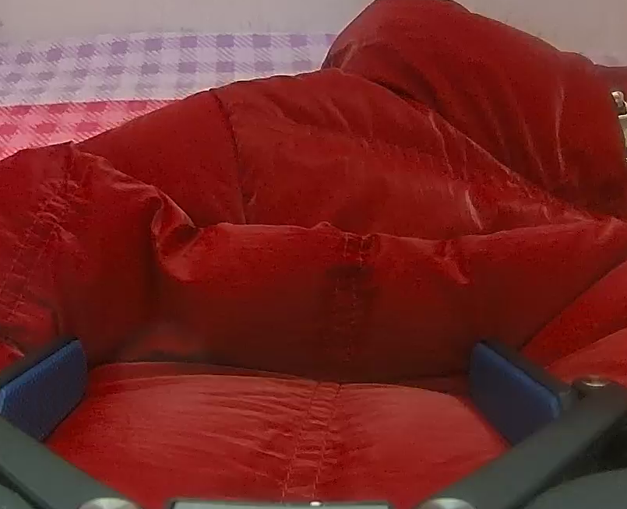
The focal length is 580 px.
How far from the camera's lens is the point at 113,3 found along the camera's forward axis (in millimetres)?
390

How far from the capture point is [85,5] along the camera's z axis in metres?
0.390

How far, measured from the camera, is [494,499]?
66 millimetres

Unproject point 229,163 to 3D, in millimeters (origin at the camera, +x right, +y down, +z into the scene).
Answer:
(-26, -28, 176)

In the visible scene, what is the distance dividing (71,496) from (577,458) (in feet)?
0.229

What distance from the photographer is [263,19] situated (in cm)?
39.4

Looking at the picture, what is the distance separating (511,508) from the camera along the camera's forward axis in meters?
0.065

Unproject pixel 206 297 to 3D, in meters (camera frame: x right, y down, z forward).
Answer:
(-0.028, 0.012, 0.151)

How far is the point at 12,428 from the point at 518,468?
0.073 m

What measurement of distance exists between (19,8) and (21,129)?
0.517ft

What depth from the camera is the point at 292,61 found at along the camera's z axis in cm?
38.5

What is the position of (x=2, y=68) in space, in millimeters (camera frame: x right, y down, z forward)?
(-235, -138, 377)

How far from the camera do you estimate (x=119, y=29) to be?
0.403m

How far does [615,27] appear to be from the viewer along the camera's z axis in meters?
0.371

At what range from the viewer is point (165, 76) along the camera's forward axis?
372mm
